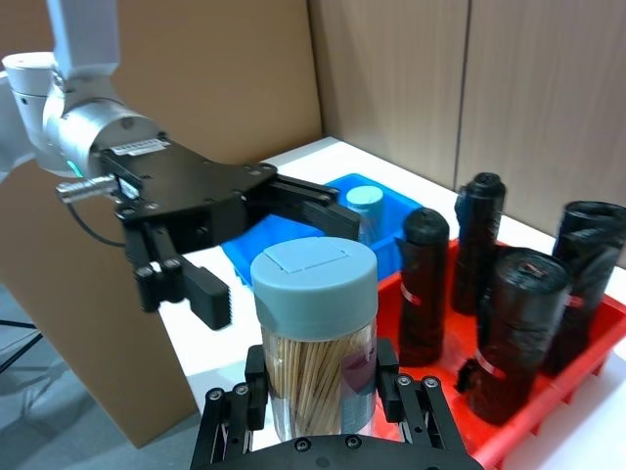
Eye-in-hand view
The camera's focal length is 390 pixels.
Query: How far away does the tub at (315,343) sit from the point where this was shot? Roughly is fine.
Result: ~13 cm
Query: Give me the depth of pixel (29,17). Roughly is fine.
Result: ~58 cm
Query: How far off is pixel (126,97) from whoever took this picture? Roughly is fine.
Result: ~68 cm
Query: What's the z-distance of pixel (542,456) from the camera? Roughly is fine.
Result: ~31 cm
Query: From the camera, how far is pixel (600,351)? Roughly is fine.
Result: ~30 cm
